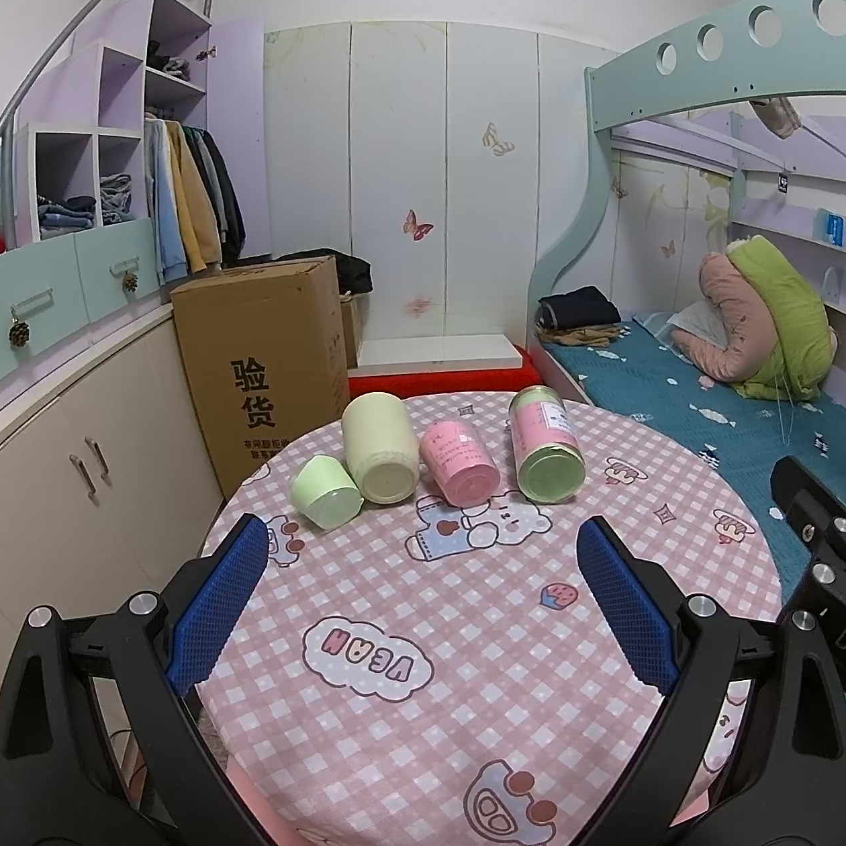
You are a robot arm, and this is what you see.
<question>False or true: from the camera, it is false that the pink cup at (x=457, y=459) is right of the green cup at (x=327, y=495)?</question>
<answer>false</answer>
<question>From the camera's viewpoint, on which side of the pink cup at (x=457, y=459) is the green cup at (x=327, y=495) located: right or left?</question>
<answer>left</answer>
